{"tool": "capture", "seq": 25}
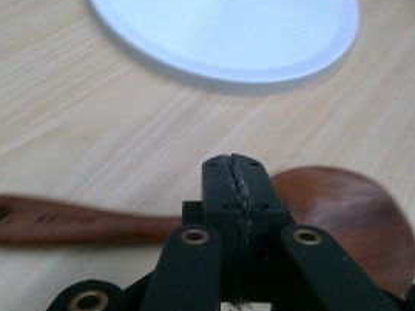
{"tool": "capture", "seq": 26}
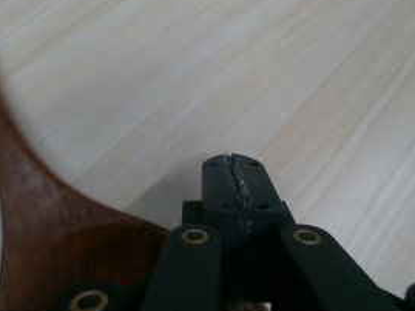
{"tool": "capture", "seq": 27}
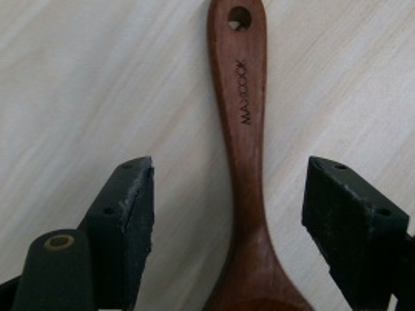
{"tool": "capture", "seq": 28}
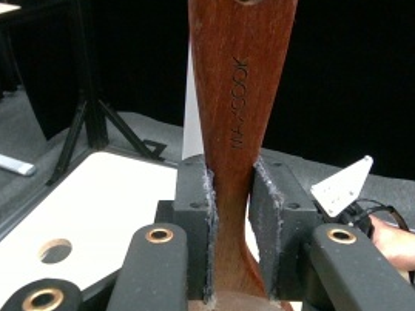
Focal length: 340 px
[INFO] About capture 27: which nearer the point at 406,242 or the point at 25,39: point at 406,242
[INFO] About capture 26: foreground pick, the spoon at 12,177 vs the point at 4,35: spoon at 12,177
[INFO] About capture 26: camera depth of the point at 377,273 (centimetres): 12.1
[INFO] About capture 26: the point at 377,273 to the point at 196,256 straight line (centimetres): 8.8
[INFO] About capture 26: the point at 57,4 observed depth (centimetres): 12.9
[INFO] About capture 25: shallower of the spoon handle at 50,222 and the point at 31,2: spoon handle at 50,222
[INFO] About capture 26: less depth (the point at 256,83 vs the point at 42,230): point at 42,230
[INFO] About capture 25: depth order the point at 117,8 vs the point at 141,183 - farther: point at 117,8
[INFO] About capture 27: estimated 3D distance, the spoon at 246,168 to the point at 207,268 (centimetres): 4.7
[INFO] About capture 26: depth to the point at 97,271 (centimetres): 8.4
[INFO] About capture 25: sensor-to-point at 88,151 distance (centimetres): 17.7
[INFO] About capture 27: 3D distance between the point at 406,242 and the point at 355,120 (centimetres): 8.4
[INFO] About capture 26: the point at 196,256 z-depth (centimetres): 6.5
